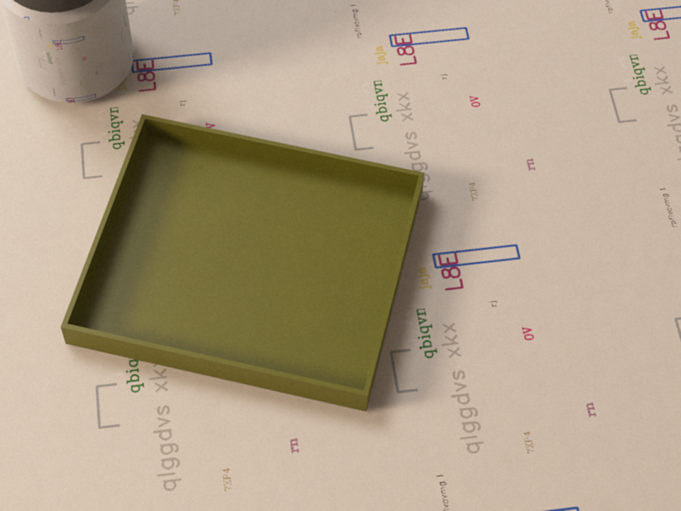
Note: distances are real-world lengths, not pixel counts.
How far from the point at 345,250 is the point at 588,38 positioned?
0.755 ft

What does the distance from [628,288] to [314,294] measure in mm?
186

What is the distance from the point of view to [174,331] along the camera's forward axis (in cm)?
87.1

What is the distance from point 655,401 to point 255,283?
9.47 inches

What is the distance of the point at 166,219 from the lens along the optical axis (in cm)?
91.0

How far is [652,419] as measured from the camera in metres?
0.85

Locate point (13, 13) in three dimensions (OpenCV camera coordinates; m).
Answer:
(-0.193, -0.142, 0.889)

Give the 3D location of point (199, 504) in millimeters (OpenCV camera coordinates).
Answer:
(-77, 136, 820)

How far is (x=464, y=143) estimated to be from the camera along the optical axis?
3.106 feet

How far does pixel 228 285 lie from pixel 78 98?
0.536 feet

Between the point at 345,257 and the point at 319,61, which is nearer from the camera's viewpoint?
the point at 345,257

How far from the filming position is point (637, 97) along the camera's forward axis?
3.173ft

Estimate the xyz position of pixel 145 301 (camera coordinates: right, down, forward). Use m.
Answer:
(-0.114, 0.027, 0.881)

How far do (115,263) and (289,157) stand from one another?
0.410 ft

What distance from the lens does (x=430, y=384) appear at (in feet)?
2.82

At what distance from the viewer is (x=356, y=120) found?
0.95 metres

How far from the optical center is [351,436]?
2.763ft

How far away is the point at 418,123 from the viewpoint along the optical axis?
3.129 ft

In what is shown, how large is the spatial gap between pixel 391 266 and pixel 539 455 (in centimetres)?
14.4
